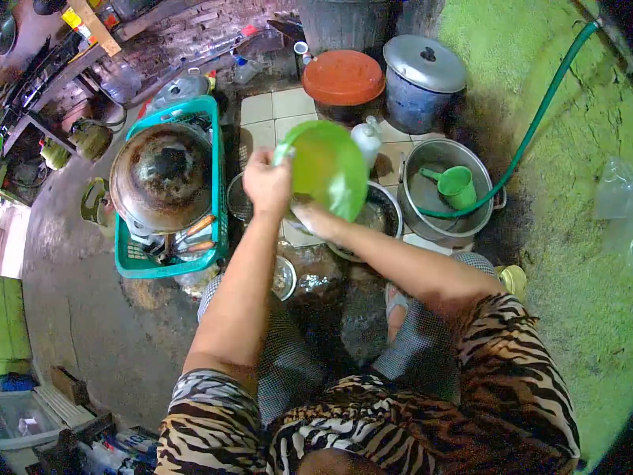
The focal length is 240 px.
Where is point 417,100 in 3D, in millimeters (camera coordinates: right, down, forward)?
(382, -499, 741)

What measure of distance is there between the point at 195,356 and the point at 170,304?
717mm

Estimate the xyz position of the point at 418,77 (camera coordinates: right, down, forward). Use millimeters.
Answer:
(358, -542, 648)

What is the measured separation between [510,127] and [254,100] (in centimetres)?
110.3

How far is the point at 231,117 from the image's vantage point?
101.5cm

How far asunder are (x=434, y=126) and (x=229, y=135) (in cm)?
90.1

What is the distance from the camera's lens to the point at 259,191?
363 mm

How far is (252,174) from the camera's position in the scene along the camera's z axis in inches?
14.68

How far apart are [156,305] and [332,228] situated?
868 millimetres

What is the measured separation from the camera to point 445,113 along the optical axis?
0.74 meters

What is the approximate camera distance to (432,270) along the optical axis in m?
0.33

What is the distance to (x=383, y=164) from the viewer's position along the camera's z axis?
943 millimetres

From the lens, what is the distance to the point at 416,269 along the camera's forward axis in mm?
345

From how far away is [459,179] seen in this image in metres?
0.74

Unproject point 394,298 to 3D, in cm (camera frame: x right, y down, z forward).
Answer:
(24.6, 19.1, 72.3)

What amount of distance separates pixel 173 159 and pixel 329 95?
610 mm

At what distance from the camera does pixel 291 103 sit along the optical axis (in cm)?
102.7

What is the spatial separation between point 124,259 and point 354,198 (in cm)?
75.6
